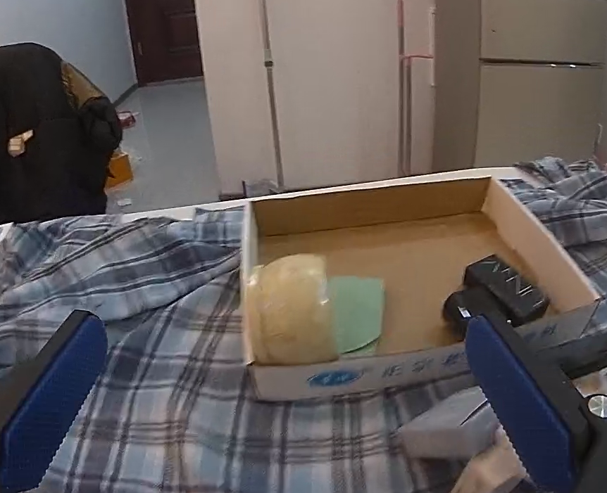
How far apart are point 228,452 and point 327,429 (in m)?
0.059

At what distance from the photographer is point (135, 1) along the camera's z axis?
356.7 cm

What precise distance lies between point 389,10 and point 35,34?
219.8 cm

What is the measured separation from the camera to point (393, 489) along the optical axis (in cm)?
20.5

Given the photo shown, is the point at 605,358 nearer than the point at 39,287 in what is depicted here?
Yes

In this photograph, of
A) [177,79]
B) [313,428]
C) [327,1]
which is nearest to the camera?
[313,428]

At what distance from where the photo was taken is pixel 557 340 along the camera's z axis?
0.266 meters

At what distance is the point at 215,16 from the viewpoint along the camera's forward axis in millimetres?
1470

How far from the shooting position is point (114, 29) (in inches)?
134.57

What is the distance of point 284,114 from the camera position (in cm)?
169.7

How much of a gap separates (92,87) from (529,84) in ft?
4.799

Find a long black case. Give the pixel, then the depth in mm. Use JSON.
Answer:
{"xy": [591, 351], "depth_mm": 192}

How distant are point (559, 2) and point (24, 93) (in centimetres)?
175.7

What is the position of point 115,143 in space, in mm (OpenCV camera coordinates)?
(-645, -342, 1355)

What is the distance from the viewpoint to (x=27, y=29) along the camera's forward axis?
79.47 inches

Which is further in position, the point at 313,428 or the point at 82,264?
the point at 82,264

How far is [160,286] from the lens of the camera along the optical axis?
34.3cm

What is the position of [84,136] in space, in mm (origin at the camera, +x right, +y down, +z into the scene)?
(-732, -351, 1276)
